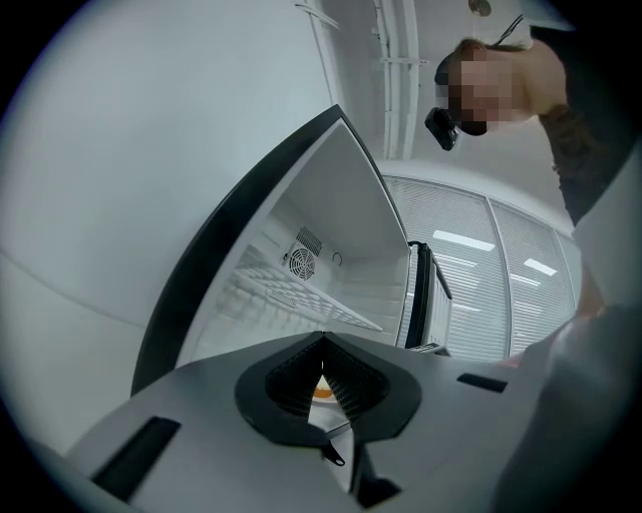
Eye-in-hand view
* **distant one of the spot at (219,252), the spot at (355,159):** The spot at (355,159).
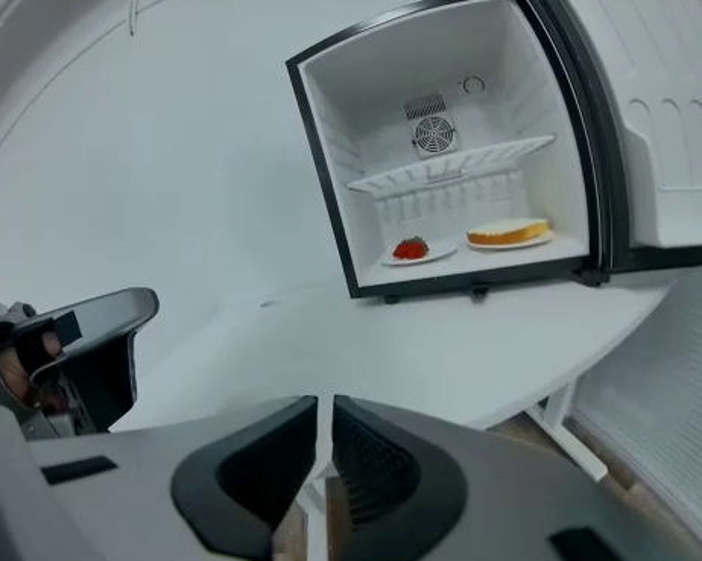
* **distant one of the spot at (315,195), the sandwich @ (511,234):** The spot at (315,195).
